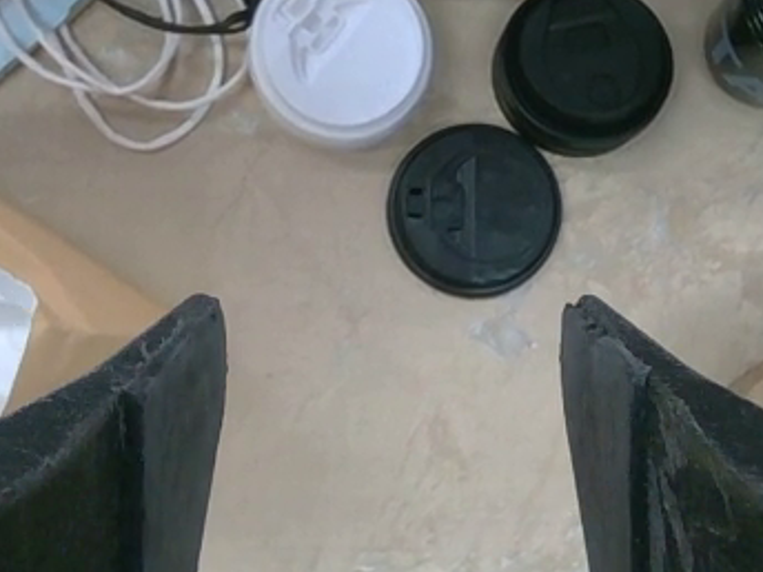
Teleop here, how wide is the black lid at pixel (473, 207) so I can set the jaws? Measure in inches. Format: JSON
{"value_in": 3.4}
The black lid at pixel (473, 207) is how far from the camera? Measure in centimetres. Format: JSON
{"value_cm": 48.9}
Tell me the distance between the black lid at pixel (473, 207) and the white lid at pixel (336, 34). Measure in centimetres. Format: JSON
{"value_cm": 11.0}
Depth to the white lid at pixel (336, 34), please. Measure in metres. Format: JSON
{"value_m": 0.467}
